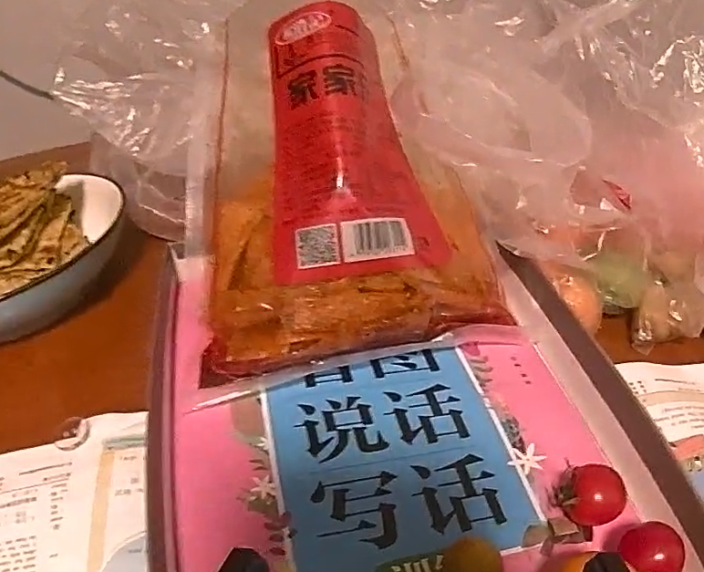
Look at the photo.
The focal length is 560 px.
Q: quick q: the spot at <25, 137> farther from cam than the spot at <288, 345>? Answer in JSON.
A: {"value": true}
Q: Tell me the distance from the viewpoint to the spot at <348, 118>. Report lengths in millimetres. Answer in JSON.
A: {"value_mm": 295}
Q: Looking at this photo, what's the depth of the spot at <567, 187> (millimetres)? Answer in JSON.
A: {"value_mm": 308}
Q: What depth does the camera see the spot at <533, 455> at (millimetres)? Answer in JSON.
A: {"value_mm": 256}
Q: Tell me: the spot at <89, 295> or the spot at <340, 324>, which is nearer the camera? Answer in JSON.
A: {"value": "spot at <340, 324>"}
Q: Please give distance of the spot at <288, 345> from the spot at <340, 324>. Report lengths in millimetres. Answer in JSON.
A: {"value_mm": 29}
